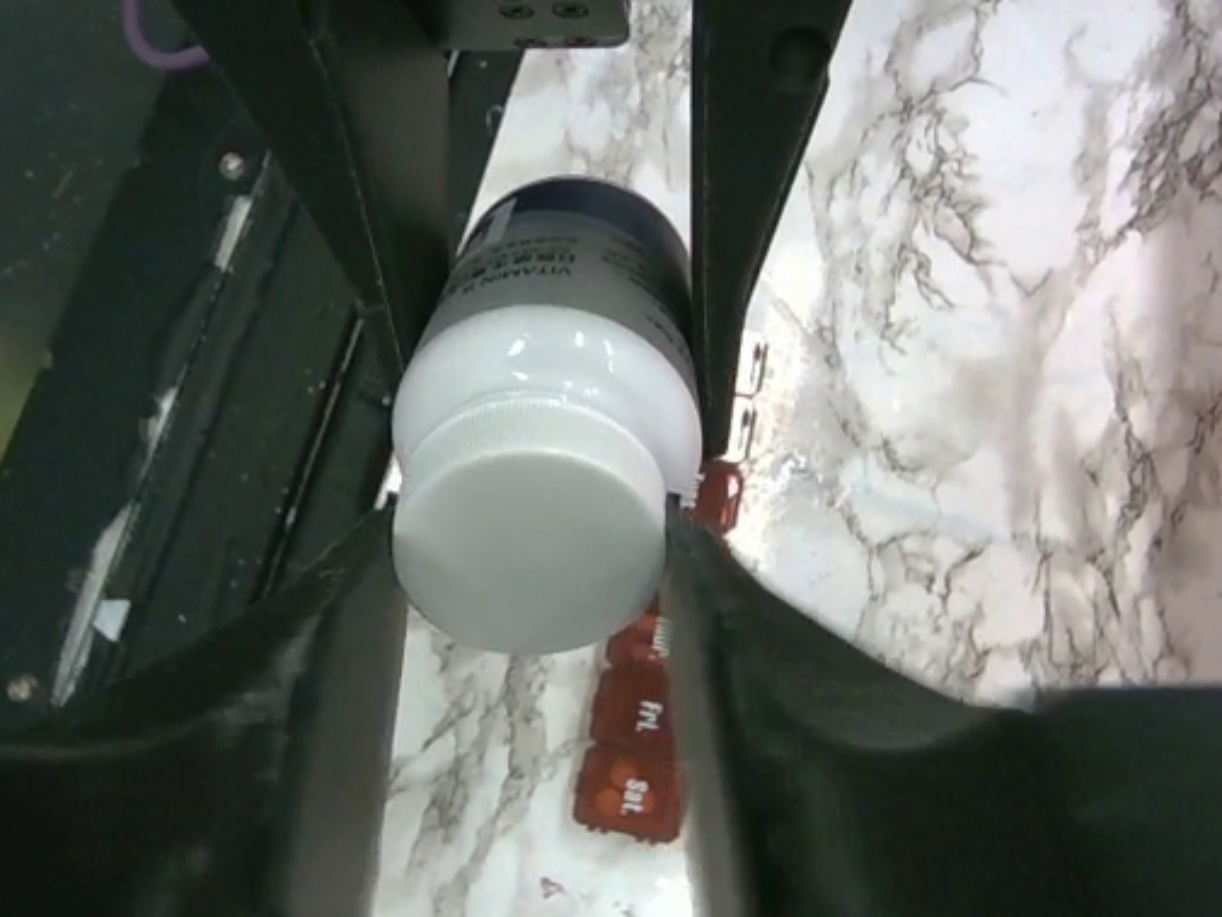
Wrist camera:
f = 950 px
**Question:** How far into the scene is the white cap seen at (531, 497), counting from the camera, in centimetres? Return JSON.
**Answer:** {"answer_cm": 12.7}

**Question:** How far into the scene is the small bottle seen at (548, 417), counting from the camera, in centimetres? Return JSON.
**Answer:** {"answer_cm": 12.8}

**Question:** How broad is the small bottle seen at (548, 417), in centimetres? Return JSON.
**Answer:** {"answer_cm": 4.7}

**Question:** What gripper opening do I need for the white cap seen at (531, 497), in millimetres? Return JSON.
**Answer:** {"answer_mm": 37}

